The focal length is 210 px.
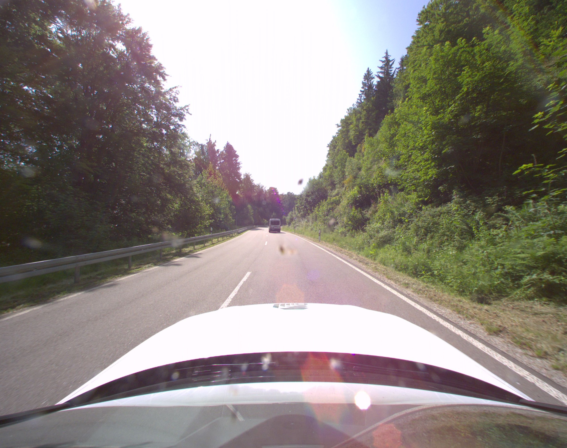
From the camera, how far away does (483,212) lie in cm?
790

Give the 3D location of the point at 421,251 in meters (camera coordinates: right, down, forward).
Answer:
(4.95, 1.04, 7.85)

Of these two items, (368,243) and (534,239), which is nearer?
(534,239)

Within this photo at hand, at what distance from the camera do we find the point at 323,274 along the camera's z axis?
20.9 feet

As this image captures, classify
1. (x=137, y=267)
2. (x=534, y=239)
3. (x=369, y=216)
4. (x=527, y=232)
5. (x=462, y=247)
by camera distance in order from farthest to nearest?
(x=369, y=216)
(x=137, y=267)
(x=462, y=247)
(x=527, y=232)
(x=534, y=239)

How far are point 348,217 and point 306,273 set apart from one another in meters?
13.4

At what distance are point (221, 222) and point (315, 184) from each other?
70.5 ft

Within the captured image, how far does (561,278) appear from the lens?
429 cm

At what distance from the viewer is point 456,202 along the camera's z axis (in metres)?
9.37

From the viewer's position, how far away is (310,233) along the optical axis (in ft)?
94.0

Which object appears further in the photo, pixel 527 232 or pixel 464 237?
pixel 464 237

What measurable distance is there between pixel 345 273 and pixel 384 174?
1648cm

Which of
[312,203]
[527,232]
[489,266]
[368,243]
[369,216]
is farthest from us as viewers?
[312,203]

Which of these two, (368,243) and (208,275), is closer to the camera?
(208,275)

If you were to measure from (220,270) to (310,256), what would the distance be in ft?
14.4

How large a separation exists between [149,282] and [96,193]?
2272 cm

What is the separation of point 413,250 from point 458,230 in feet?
7.17

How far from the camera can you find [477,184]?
10489mm

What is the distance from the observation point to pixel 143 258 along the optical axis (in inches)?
432

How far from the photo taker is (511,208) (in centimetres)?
652

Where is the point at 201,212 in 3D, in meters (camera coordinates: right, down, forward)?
(-9.62, -1.08, 23.74)

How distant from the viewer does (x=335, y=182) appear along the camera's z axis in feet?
143

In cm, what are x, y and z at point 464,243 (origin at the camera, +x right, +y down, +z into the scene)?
(578, 66, 693)
